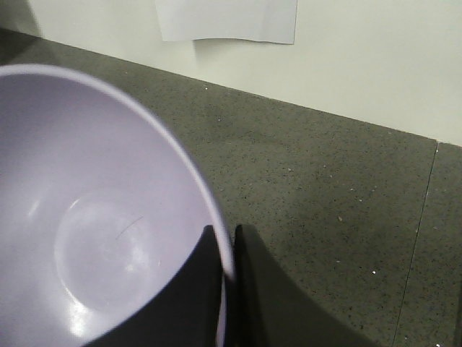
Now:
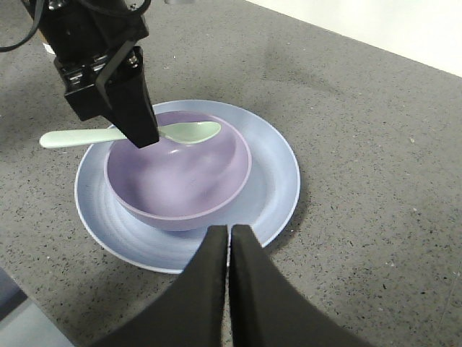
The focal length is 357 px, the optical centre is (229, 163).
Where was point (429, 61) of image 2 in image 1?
[351, 115]
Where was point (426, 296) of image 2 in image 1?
out of view
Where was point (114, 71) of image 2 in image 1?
moved
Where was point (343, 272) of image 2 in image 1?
out of view
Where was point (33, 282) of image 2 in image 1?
out of view
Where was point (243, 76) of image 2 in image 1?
hidden
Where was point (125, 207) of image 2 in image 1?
out of view
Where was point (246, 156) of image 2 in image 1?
hidden
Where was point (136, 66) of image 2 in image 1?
moved
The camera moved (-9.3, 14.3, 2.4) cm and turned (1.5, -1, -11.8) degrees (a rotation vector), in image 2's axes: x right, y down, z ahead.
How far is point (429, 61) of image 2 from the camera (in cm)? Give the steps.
Same point in image 1: (351, 115)
Lens distortion: small
Corrected for the turn = (351, 115) rotated by (-1.5, 1, 11.8) degrees = (364, 151)
Shift in y = 151 - 61 = 90 px
Pixels from centre = 151 - 163 = -12 px
Depth = (focal length × move down - pixels from centre × move ahead) / shift = (357 × 14.3 - (-12) × 2.4) / 90 = (5105.1 - (-28.8)) / 90 = 5133.9 / 90 = 57.0 cm
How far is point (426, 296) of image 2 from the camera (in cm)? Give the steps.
Same point in image 1: out of view, so can't triangulate
Estimated depth ≈ 32.2 cm
